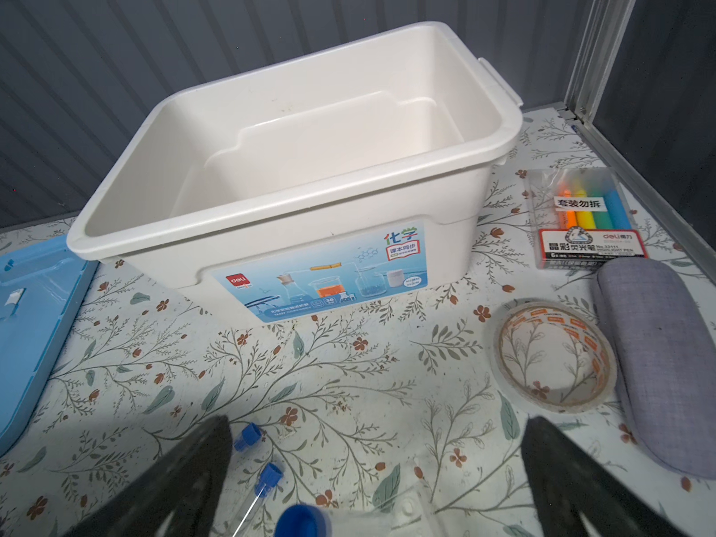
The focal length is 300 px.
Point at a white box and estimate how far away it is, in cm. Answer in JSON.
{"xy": [287, 164], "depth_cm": 40.6}
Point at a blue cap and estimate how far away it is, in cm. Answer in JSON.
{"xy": [301, 519], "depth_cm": 10.1}
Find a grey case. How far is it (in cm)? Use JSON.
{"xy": [675, 388], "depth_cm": 20.8}
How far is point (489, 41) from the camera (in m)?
0.451
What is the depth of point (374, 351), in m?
0.304
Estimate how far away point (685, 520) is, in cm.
19.6
